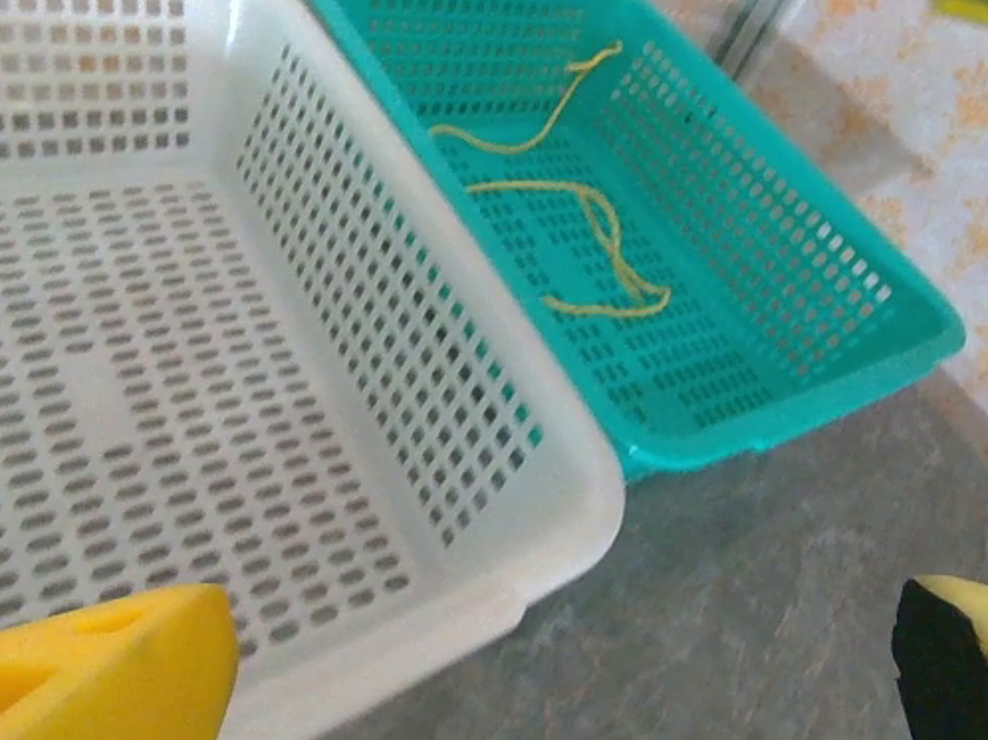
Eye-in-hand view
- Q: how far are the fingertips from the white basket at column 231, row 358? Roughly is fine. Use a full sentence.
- The distance from the fingertips to the white basket at column 231, row 358 is 305 millimetres.
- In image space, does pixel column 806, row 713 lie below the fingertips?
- Yes.
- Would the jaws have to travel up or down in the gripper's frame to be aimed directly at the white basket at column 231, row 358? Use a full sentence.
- For pointing at the white basket at column 231, row 358, the required vertical shift in the gripper's frame is down.
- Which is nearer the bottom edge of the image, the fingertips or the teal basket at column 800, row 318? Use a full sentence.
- The fingertips are nearer the bottom of the image than the teal basket at column 800, row 318.
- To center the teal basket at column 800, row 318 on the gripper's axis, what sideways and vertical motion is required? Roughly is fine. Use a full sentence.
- In the end effector's frame, pointing the fingers straight at the teal basket at column 800, row 318 calls for a shift of 149 millimetres right and 132 millimetres down.
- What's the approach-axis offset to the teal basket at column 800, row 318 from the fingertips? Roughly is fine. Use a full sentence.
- The approach-axis offset between the TCP and the teal basket at column 800, row 318 is 374 millimetres.
